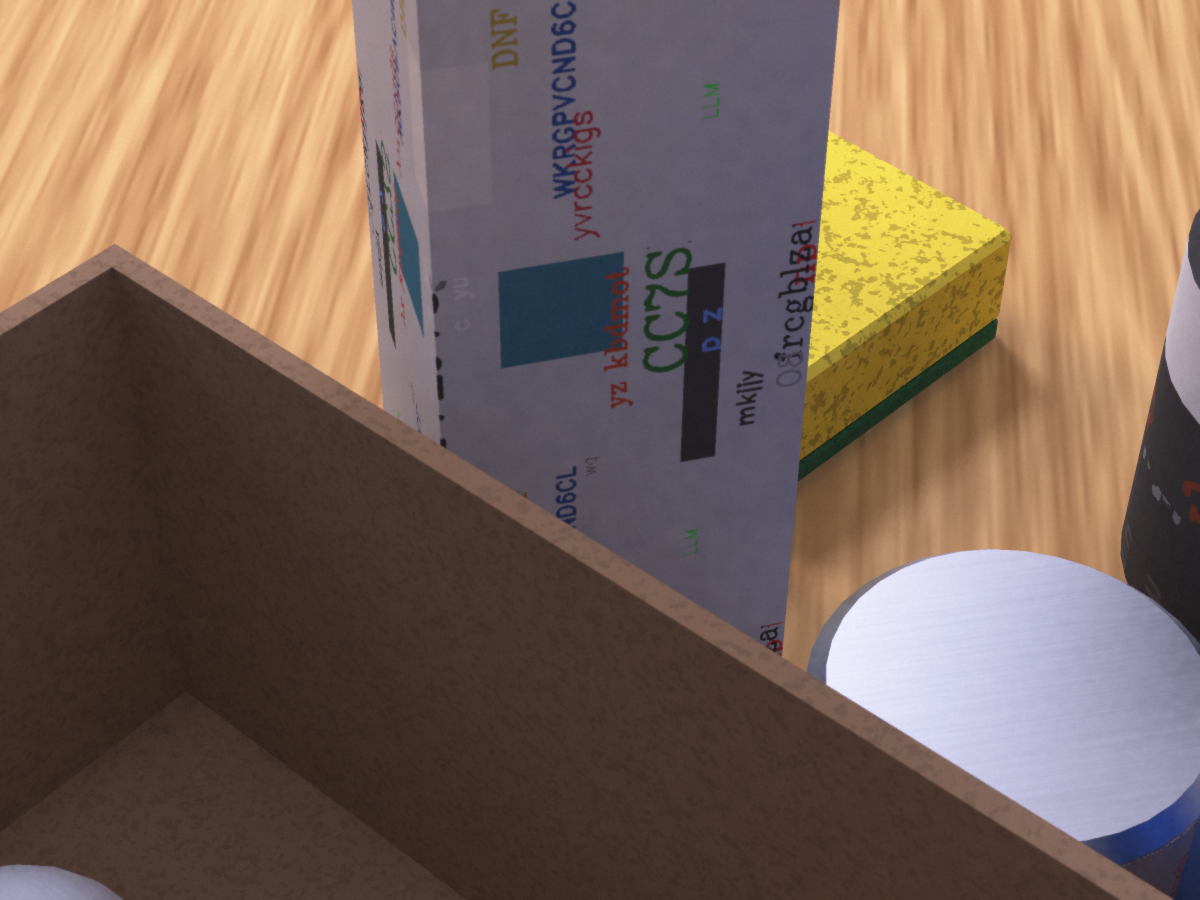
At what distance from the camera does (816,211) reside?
0.399 m

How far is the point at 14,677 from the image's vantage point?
1.498ft

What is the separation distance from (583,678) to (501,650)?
20 millimetres

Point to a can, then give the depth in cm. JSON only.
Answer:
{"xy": [1036, 692], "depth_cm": 46.3}

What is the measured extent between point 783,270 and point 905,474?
0.534 feet

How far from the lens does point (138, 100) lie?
671mm

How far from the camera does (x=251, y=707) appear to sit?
1.593ft

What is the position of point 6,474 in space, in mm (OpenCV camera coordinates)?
(-109, 4, 428)

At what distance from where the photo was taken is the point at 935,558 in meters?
0.490

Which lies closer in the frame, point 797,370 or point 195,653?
point 797,370

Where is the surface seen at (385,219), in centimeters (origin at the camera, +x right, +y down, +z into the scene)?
(-4.0, -4.3, 43.4)

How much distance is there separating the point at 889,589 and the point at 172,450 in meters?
0.149

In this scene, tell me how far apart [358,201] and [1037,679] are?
0.257 m

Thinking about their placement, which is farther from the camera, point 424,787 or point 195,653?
point 195,653

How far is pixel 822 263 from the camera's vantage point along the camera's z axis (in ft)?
1.847

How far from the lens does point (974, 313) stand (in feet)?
1.901

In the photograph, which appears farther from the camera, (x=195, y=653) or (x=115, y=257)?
(x=195, y=653)

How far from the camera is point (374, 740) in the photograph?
0.455m
